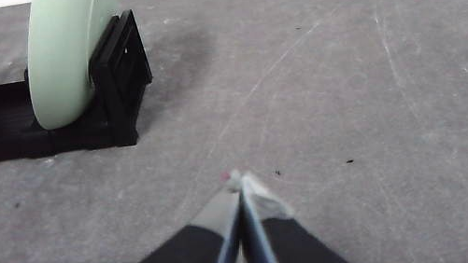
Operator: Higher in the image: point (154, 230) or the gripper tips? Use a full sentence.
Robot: The gripper tips are higher in the image.
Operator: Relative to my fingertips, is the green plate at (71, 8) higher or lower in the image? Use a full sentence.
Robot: The green plate at (71, 8) is higher in the image.
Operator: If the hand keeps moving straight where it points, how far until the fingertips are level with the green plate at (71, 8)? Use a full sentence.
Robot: Along the gripper's pointing direction, the green plate at (71, 8) lies ahead of the fingertips by 17.3 cm.
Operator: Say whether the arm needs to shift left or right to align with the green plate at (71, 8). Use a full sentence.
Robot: With respect to the fingers, the green plate at (71, 8) is located on the left.
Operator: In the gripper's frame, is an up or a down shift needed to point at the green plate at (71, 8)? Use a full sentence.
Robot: In the tool frame, the vertical direction toward the green plate at (71, 8) is up.
